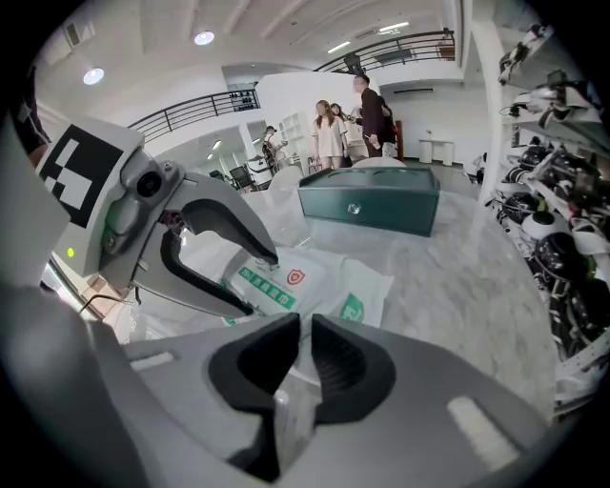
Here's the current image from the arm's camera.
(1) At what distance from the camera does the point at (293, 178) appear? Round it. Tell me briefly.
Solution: 78cm or so.
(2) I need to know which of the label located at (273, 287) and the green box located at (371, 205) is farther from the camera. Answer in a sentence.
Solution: My answer is the green box.
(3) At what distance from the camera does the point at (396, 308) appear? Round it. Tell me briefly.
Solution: Approximately 12cm.
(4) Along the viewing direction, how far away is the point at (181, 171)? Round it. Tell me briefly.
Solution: Somewhere near 9cm.
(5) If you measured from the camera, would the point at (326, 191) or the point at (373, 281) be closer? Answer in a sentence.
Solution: That would be the point at (373, 281).
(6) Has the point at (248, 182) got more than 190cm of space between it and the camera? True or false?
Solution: true
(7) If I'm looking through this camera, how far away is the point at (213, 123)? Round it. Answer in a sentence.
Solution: I'd estimate 322cm.
